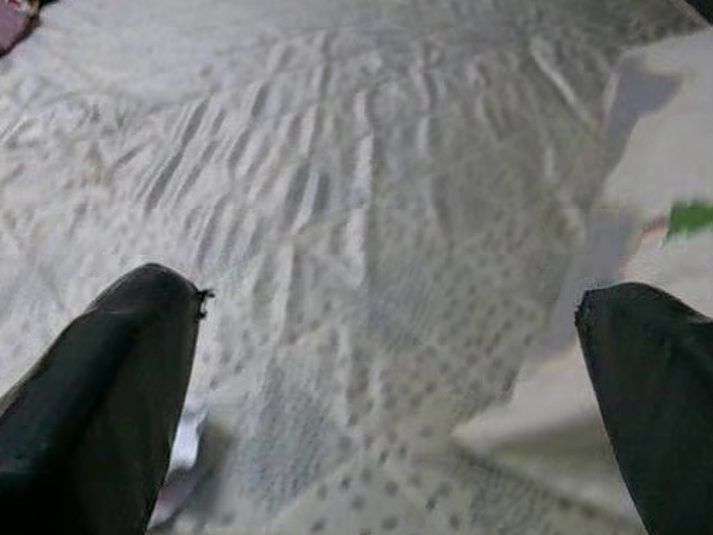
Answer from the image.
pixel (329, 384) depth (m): 0.42
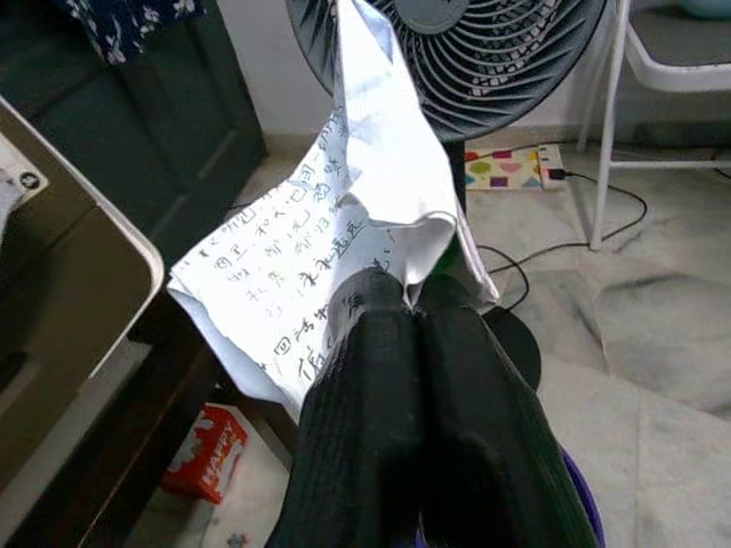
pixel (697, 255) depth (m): 0.97
